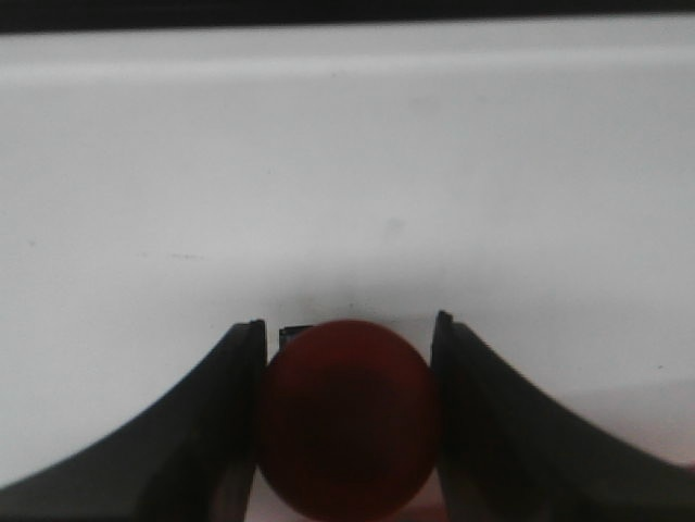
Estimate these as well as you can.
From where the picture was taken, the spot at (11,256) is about 20 cm away.
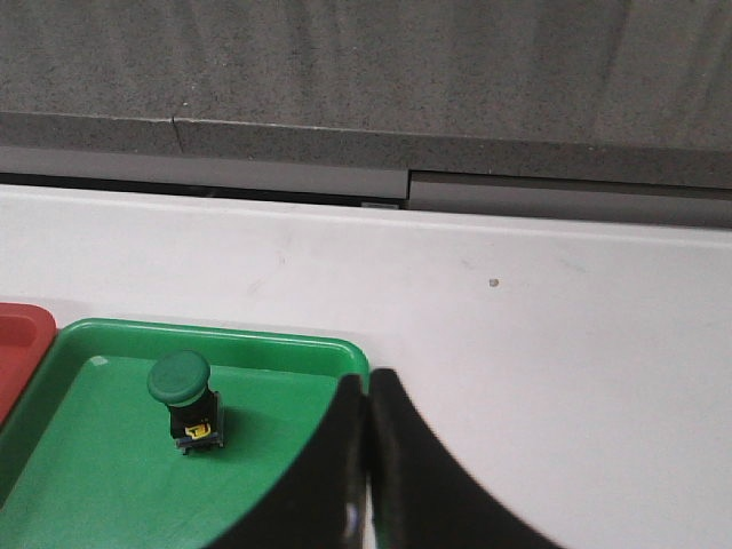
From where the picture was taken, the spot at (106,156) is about 59 cm away.
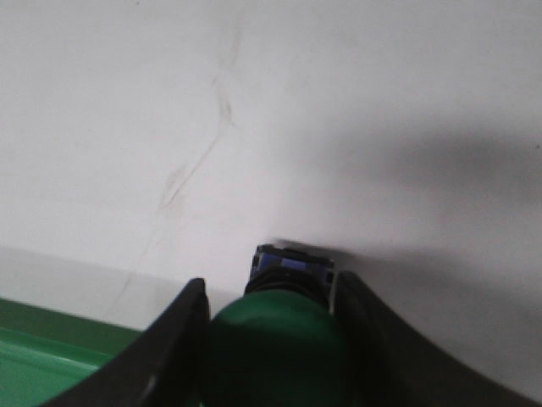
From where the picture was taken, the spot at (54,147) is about 19 cm away.
